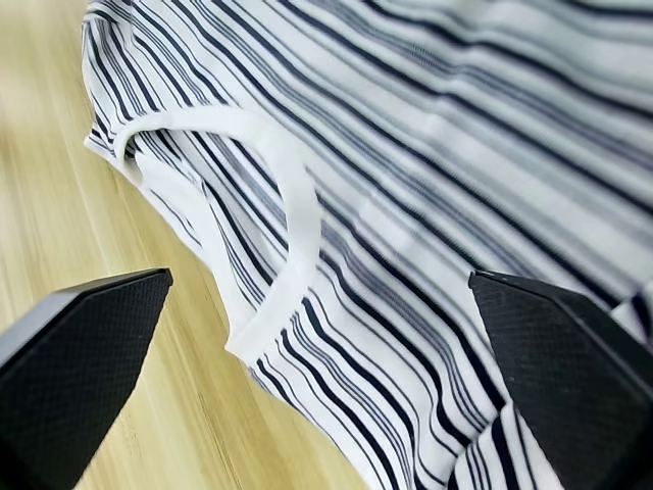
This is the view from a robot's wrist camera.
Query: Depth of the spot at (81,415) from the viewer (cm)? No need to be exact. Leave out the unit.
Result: 6
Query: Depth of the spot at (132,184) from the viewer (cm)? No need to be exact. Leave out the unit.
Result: 24
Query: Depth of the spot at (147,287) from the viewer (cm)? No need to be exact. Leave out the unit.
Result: 9
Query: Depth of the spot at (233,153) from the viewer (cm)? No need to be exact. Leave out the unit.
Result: 18
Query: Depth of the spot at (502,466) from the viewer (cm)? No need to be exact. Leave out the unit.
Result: 12
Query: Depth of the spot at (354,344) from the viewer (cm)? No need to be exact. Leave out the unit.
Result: 15
